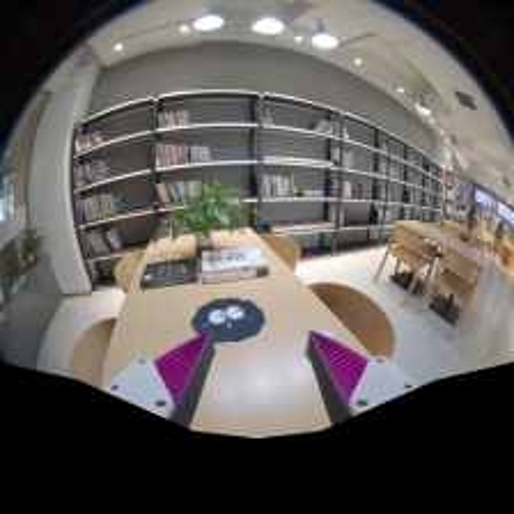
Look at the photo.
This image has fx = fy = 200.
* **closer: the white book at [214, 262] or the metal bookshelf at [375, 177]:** The white book.
